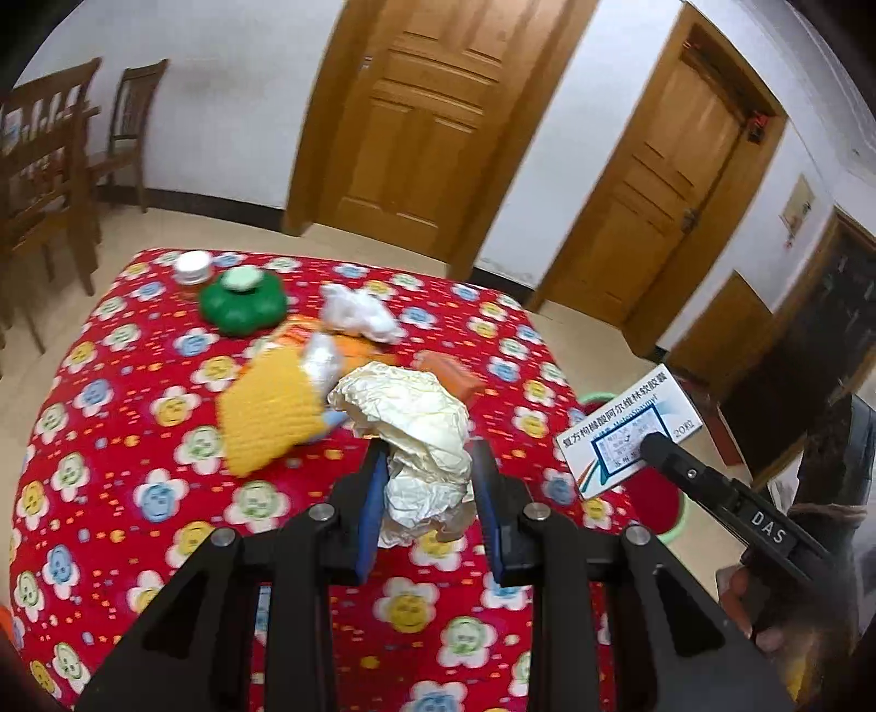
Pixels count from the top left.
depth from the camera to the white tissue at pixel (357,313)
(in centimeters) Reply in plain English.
The white tissue at pixel (357,313) lies at roughly 29.6 cm from the camera.
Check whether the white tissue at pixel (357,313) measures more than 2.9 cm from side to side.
Yes.
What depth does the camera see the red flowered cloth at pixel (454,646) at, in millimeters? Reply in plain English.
The estimated depth of the red flowered cloth at pixel (454,646) from the camera is 153 mm.
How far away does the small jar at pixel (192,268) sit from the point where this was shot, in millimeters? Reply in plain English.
The distance from the camera to the small jar at pixel (192,268) is 259 mm.
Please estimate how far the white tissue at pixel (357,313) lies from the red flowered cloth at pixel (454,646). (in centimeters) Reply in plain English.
The 3D distance between the white tissue at pixel (357,313) and the red flowered cloth at pixel (454,646) comes to 27.5 cm.
